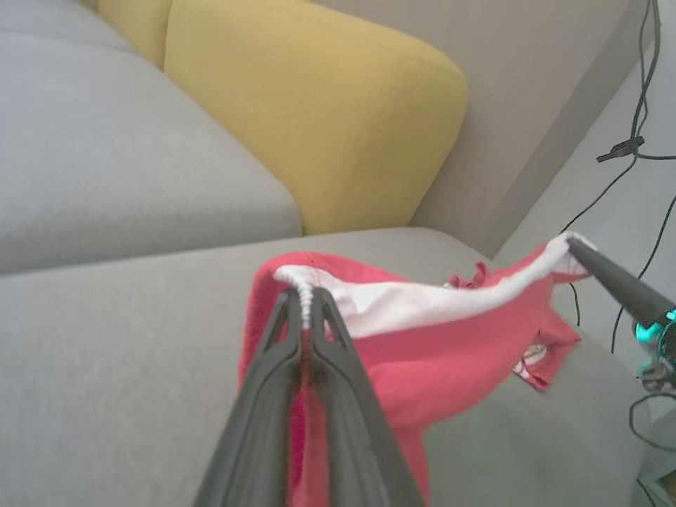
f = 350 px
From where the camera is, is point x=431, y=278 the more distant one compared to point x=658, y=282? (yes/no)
No.
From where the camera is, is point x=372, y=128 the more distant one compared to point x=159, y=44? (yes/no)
No.
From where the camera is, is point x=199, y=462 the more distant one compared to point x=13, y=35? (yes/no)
No.
